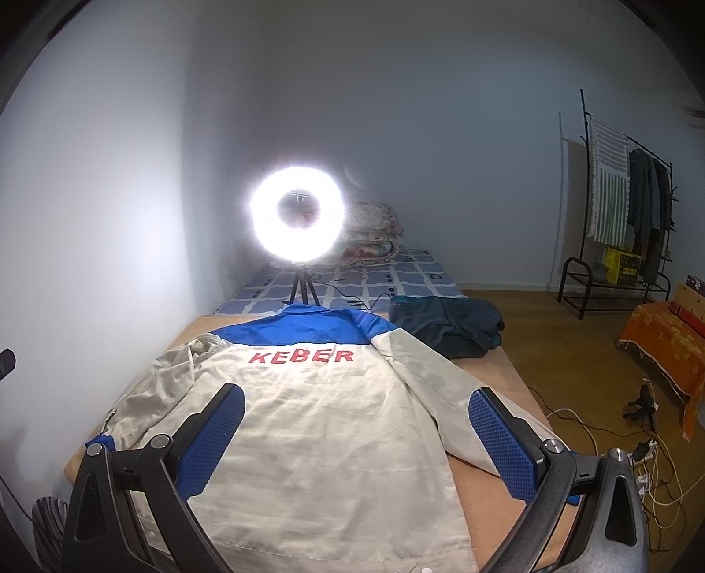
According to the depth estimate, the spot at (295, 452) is 37 cm from the camera.
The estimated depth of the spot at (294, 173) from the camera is 76 cm.
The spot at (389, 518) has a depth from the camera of 26 cm.
